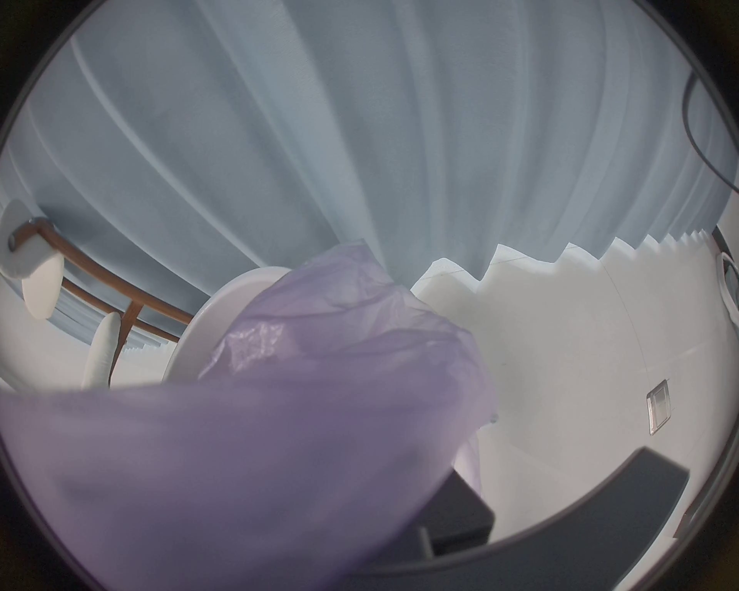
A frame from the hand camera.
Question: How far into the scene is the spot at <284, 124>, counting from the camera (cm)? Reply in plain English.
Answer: By my estimate, the spot at <284, 124> is 19.2 centimetres from the camera.

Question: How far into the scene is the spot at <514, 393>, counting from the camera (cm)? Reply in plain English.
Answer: By my estimate, the spot at <514, 393> is 32.4 centimetres from the camera.

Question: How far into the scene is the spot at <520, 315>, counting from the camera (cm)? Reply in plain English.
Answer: By my estimate, the spot at <520, 315> is 38.5 centimetres from the camera.

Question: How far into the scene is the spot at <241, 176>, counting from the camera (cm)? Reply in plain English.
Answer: By my estimate, the spot at <241, 176> is 21.7 centimetres from the camera.

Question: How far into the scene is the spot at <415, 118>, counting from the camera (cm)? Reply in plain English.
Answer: By my estimate, the spot at <415, 118> is 18.9 centimetres from the camera.

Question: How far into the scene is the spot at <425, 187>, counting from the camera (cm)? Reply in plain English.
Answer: By my estimate, the spot at <425, 187> is 27.6 centimetres from the camera.

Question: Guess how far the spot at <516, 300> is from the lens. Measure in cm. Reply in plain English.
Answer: The distance from the camera to the spot at <516, 300> is 40.4 centimetres.

